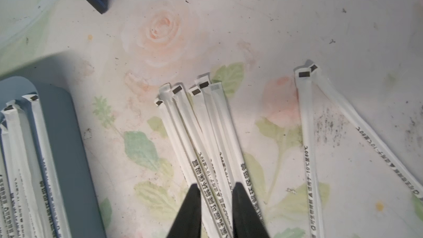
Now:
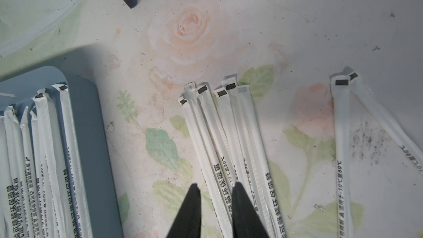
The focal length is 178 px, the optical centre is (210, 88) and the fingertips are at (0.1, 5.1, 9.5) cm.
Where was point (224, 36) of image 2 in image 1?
[195, 37]
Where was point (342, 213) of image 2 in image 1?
[311, 193]
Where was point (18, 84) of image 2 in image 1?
out of view
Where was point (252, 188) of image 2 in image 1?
[229, 179]
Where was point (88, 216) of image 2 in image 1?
[68, 224]
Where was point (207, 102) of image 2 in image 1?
[182, 101]
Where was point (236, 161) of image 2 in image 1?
[213, 155]
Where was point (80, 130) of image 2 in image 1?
[54, 139]
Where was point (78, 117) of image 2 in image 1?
[52, 126]
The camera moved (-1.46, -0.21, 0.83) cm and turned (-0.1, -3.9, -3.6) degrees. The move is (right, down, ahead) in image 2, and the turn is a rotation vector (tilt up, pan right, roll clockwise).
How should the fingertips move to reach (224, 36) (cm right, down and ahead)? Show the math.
In image 1: (195, 37)
Lens distortion: small
With the camera's turn undone = (195, 37) rotated by (0.1, 3.9, 3.6) degrees = (210, 36)
Disparity in x = 210 - 224 = -14 px
Pixels from centre = 210 - 210 = 0 px
Depth = (focal length * move right - pixels from centre * move ahead) / disparity = (178 * (-1.46) - 0 * 0.83) / (-14) = (-259.88 - 0) / (-14) = -259.88 / (-14) = 18.6 cm
Right of the camera ~ 1.4 cm
Down from the camera ~ -5.1 cm
From the fingertips = (right, down, depth) - fingertips = (1.4, -5.1, 18.6) - (0.1, 5.1, 9.5) = (1.3, -10.2, 9.1) cm
Would the fingertips close on that exact spot? no
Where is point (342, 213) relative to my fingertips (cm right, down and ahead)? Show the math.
In image 1: (311, 193)
Lens distortion: small
With the camera's turn undone = (311, 193) rotated by (0.1, 3.9, 3.6) degrees = (320, 204)
Disparity in x = 320 - 342 = -22 px
Pixels from centre = 320 - 210 = 110 px
Depth = (focal length * move right - pixels from centre * move ahead) / disparity = (178 * (-1.46) - 110 * 0.83) / (-22) = (-259.88 - 91.3) / (-22) = -351.18 / (-22) = 16.0 cm
Right of the camera ~ 11.9 cm
Down from the camera ~ 10.6 cm
From the fingertips = (right, down, depth) - fingertips = (11.9, 10.6, 16.0) - (0.1, 5.1, 9.5) = (11.8, 5.5, 6.5) cm
Would the fingertips close on that exact spot? no
